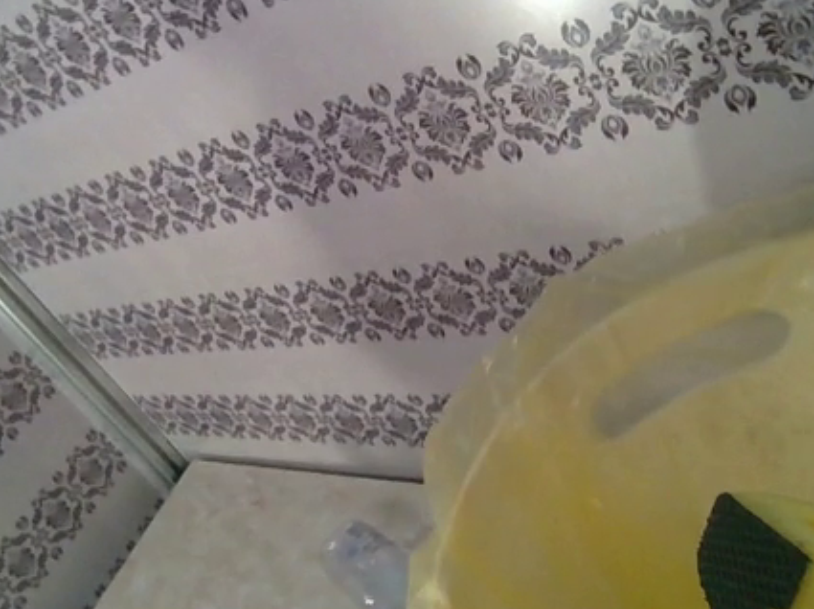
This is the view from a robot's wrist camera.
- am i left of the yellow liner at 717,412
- yes
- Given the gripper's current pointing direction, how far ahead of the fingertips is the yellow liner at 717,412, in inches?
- I'd say 7.4 in.
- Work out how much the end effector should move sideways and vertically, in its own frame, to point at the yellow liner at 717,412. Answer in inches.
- It's 6.5 in to the right and 5.1 in down in the gripper's frame.
